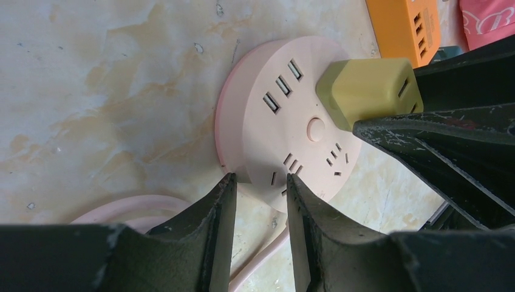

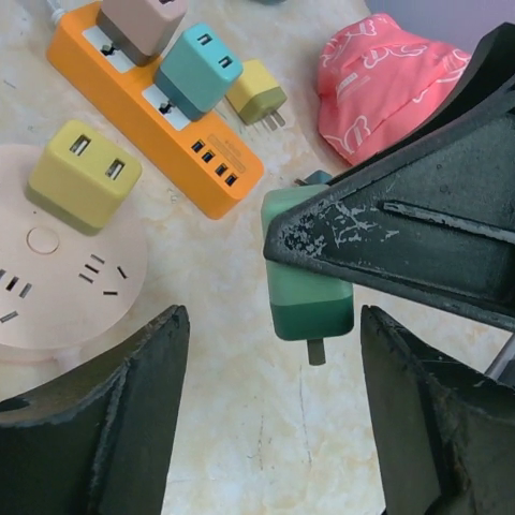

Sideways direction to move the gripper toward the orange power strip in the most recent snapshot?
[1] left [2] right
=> [1] left
